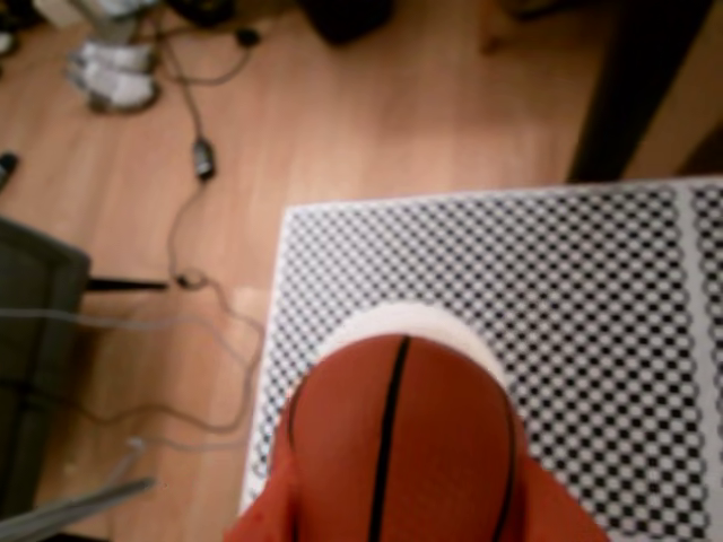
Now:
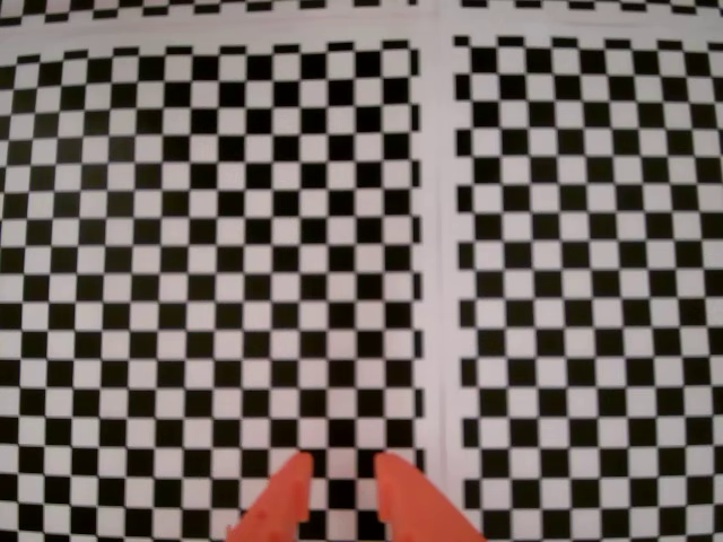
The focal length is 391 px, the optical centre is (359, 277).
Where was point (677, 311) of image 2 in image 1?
out of view
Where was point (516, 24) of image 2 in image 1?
out of view
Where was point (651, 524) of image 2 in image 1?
out of view
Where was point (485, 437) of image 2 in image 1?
out of view
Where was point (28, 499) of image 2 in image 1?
out of view
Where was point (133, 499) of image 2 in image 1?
out of view
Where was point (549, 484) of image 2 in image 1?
out of view
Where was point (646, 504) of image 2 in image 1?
out of view
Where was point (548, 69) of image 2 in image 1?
out of view
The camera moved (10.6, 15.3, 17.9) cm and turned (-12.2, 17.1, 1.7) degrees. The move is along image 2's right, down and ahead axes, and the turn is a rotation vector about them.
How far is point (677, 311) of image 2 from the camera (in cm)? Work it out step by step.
In image 1: out of view, so can't triangulate
Depth by eye ≈ 9.8 cm
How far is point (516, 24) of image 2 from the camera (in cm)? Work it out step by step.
In image 1: out of view, so can't triangulate
Depth by eye ≈ 10.1 cm
